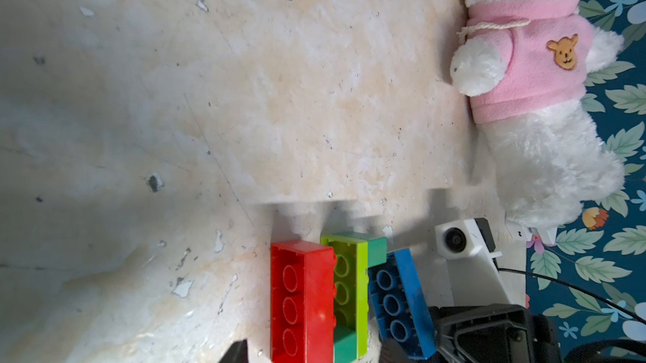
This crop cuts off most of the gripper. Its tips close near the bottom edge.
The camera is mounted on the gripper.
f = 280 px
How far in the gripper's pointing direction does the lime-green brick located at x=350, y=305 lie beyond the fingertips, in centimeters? That'd be 5.8 centimeters.
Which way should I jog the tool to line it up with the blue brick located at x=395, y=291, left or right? Right!
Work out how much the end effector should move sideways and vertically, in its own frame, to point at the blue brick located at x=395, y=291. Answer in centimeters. The sideways and vertical offset from the gripper's axis to the blue brick located at x=395, y=291 is 5.3 centimeters right and 5.4 centimeters down.
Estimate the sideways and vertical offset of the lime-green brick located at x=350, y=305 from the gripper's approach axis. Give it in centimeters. Move the gripper 1.9 centimeters right and 4.1 centimeters down.
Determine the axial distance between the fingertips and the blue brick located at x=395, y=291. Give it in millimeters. Roughly 81 millimeters.
